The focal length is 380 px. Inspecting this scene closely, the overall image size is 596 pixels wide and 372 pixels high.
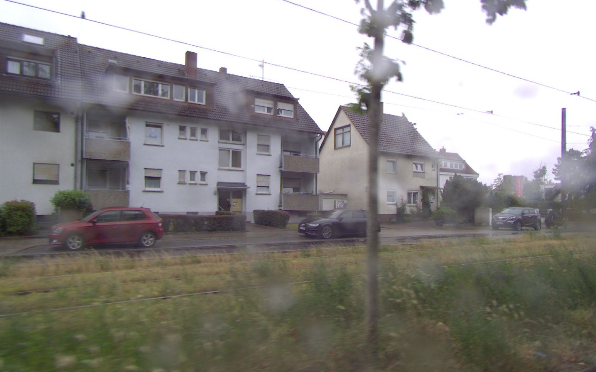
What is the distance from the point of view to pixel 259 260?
27.2ft

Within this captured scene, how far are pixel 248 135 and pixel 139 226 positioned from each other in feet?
46.0

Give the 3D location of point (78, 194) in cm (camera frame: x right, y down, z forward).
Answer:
(-978, 38, 1661)

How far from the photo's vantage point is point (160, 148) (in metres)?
23.5

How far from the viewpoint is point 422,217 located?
110 ft

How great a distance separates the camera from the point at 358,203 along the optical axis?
34.8 meters

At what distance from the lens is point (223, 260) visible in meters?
9.46

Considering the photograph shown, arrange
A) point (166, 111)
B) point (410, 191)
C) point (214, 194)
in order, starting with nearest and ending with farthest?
point (166, 111) → point (214, 194) → point (410, 191)

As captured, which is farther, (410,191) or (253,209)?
(410,191)

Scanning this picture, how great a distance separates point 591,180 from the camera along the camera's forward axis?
4768cm

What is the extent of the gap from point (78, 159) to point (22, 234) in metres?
6.67

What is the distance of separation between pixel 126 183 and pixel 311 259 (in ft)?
55.0

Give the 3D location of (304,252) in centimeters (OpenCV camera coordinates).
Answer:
(20, 197, 1176)

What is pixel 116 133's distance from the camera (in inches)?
853

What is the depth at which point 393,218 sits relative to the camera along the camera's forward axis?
33.7 meters

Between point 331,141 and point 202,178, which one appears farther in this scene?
point 331,141

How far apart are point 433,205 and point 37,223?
32.3 m

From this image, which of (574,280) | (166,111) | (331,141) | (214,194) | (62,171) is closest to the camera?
(574,280)

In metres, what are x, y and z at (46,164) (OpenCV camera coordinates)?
(-13.65, -1.16, 20.21)

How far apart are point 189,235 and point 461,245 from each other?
11.1 metres

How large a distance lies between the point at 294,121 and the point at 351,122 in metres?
8.91

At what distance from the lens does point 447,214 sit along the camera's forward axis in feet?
101
